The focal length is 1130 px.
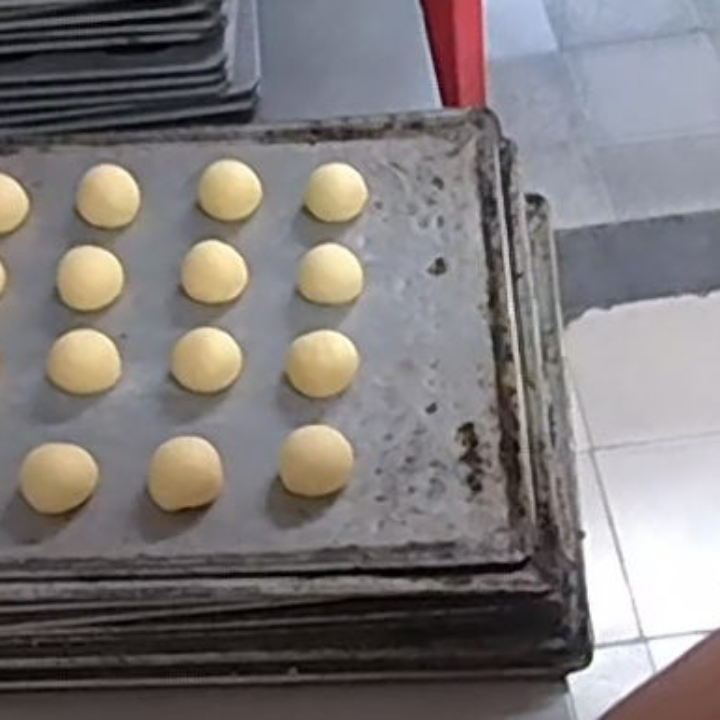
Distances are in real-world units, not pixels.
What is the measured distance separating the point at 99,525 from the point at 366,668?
0.16 m

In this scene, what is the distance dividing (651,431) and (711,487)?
11.8 centimetres

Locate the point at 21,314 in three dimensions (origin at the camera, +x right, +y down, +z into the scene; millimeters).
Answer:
(-209, -28, 700)

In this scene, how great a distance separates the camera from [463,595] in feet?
1.84

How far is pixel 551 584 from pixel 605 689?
99.2 centimetres

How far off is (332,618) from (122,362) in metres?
0.20

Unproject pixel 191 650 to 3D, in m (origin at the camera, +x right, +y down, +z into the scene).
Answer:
(-0.089, 0.154, 0.594)

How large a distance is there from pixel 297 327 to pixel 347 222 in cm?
8.5

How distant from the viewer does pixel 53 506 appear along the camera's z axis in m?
0.60

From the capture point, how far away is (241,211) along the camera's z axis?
2.382ft

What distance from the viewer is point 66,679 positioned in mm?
600

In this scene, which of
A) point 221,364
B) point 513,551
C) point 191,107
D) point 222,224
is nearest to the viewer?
point 513,551

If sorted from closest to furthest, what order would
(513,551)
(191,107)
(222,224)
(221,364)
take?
(513,551)
(221,364)
(222,224)
(191,107)

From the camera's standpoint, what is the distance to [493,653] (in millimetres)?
596

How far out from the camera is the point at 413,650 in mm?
595

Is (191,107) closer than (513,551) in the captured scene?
No

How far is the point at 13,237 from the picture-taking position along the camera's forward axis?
0.74 m

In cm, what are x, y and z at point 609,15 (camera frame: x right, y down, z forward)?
(52.1, -71.9, 238.6)

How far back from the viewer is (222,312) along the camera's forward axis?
2.268 feet

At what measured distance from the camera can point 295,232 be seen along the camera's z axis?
726 mm

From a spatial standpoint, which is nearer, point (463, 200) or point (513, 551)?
point (513, 551)

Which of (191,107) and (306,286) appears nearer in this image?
(306,286)

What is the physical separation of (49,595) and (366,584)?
0.534 ft
